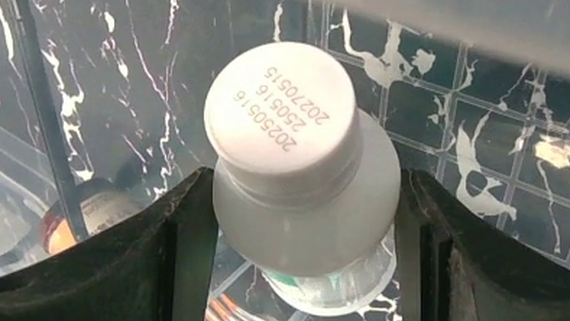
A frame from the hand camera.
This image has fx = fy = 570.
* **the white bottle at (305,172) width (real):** 4.2 centimeters.
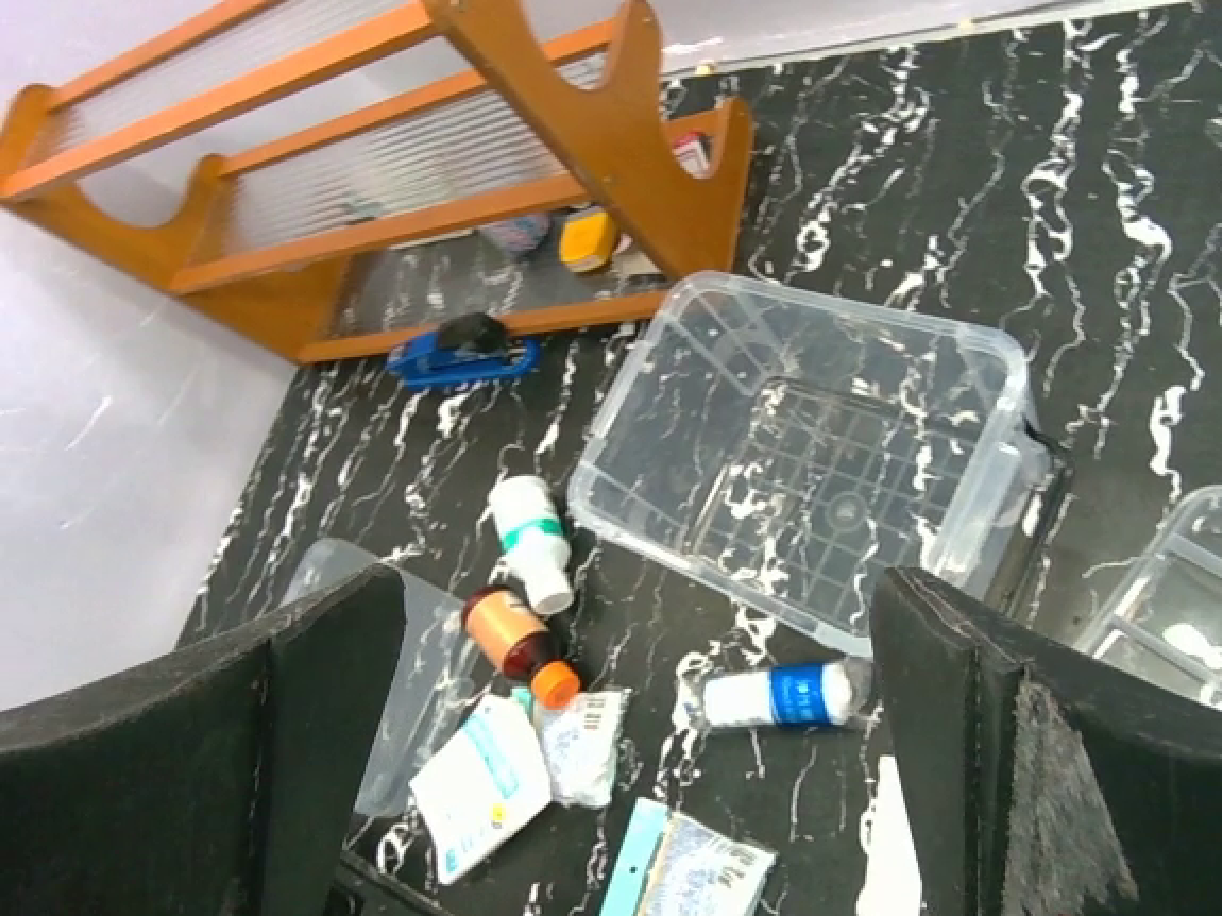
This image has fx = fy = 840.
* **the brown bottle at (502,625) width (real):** 4.2 centimeters.
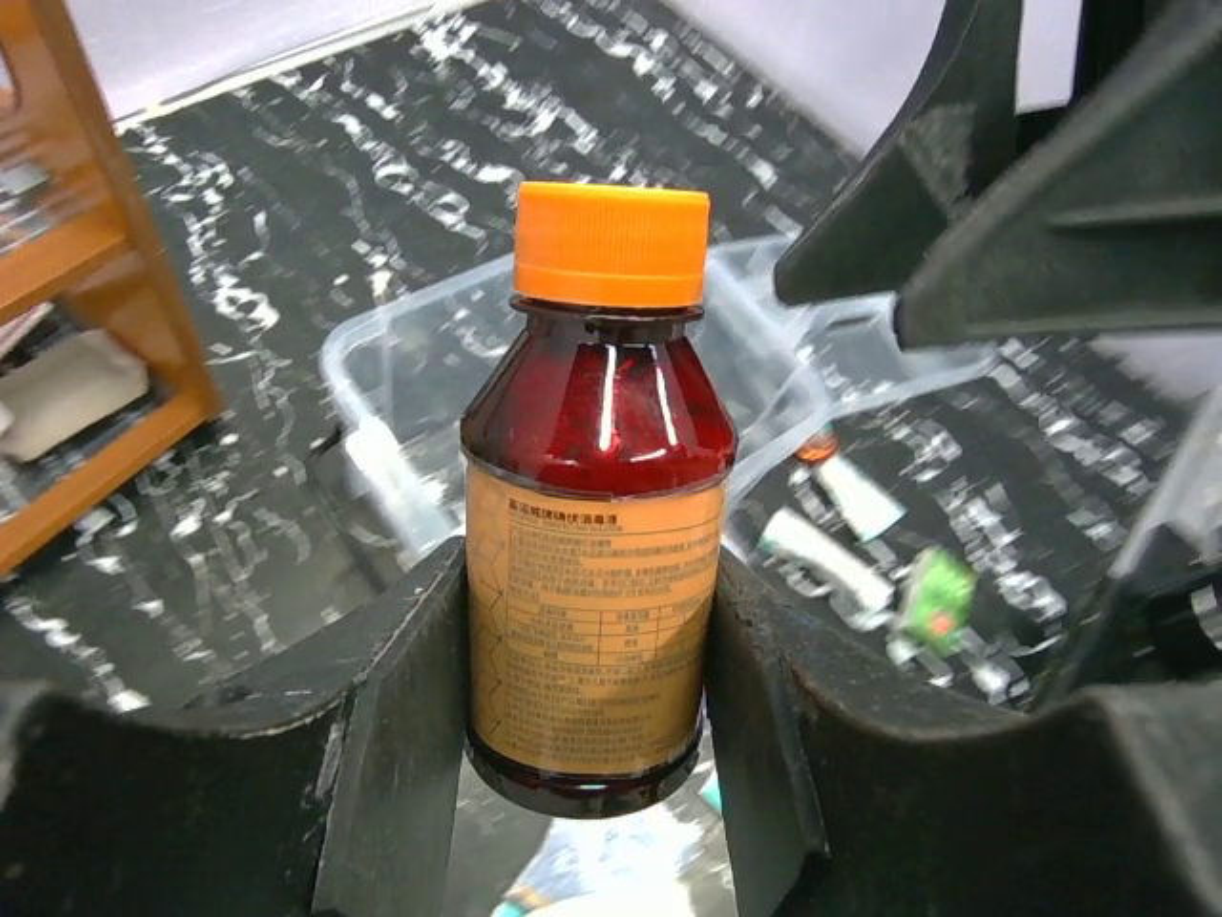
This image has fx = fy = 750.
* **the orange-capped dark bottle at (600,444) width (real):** 3.9 centimeters.
